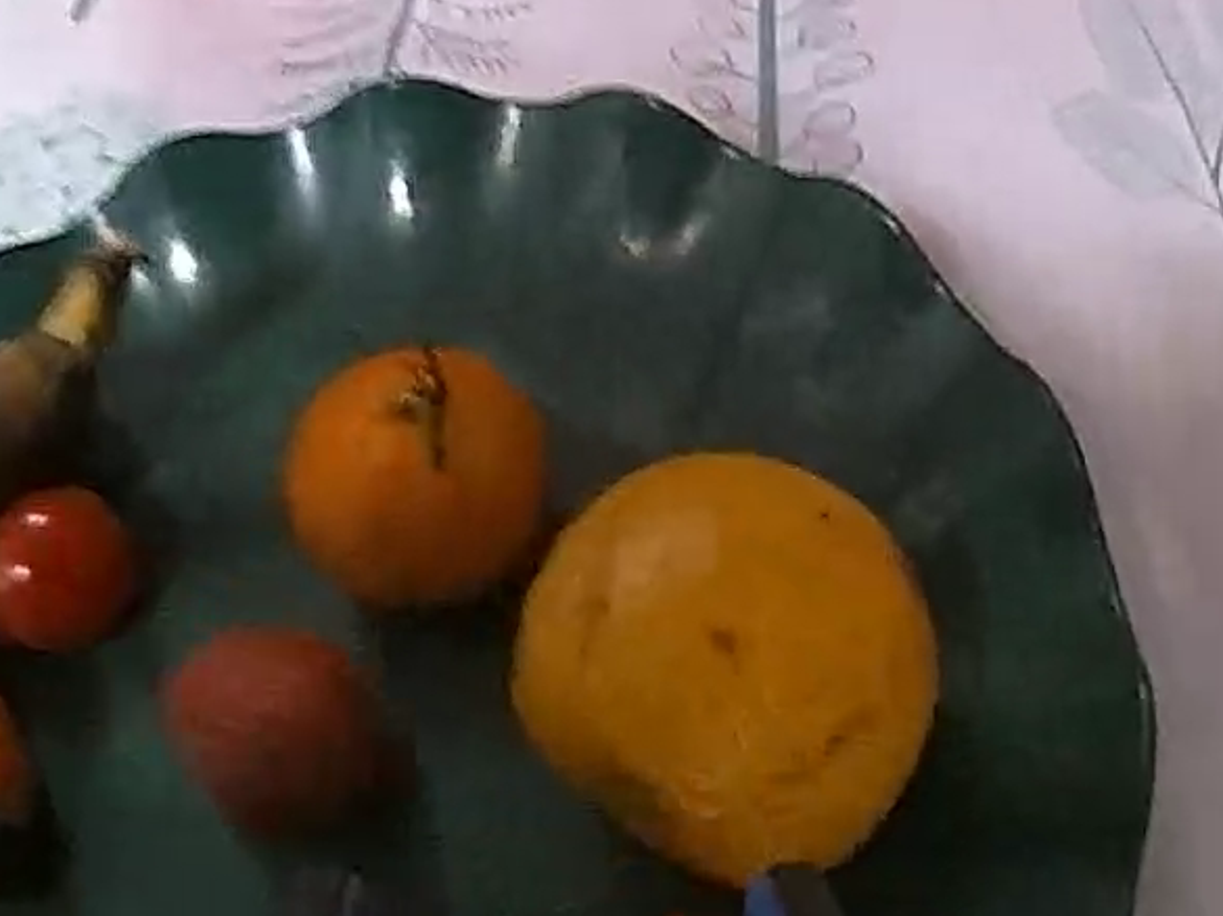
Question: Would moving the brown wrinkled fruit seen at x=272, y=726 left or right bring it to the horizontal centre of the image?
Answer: right

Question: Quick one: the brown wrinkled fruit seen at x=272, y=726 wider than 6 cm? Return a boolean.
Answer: false

